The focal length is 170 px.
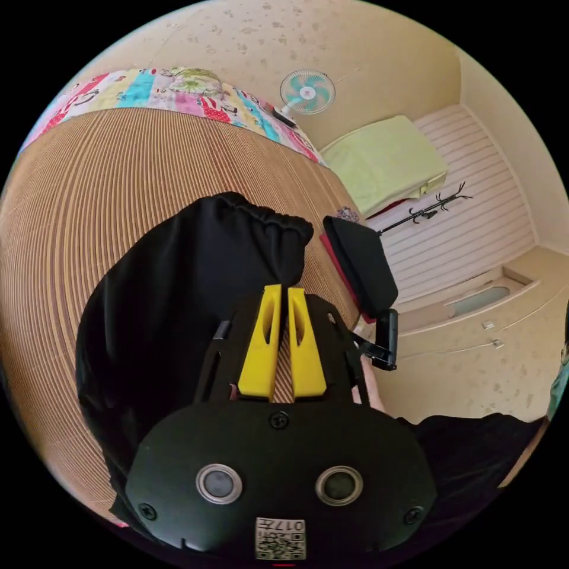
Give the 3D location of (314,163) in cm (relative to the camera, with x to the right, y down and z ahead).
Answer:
(15.1, -70.3, 76.0)

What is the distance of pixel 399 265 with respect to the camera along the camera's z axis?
6.153 ft

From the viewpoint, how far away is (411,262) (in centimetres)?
177.3

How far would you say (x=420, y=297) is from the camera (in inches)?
72.09

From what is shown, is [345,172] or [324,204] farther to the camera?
[345,172]

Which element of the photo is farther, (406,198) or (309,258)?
(406,198)

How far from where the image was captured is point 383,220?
69.78 inches

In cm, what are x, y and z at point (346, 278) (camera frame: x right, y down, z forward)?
(19.1, -3.9, 51.6)

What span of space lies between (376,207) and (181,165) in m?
1.827

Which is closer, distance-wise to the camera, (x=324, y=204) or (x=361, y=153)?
(x=324, y=204)

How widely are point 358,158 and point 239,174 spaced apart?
5.557 feet

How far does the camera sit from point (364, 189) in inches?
56.63

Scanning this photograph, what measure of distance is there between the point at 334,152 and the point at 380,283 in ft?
5.591

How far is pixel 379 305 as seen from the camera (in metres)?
0.505

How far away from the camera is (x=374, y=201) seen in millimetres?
1440

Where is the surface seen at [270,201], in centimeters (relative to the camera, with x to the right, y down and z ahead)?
(-4.3, -23.4, 40.0)

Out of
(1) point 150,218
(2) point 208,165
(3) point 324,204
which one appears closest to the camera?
(1) point 150,218

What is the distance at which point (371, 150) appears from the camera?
4.005ft

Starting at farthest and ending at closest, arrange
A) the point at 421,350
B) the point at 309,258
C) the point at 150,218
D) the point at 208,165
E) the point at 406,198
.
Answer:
1. the point at 406,198
2. the point at 421,350
3. the point at 309,258
4. the point at 208,165
5. the point at 150,218

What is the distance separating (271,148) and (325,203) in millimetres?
321

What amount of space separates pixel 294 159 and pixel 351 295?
0.631 meters

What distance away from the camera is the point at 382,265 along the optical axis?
2.012ft

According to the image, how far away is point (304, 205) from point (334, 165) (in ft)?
4.951
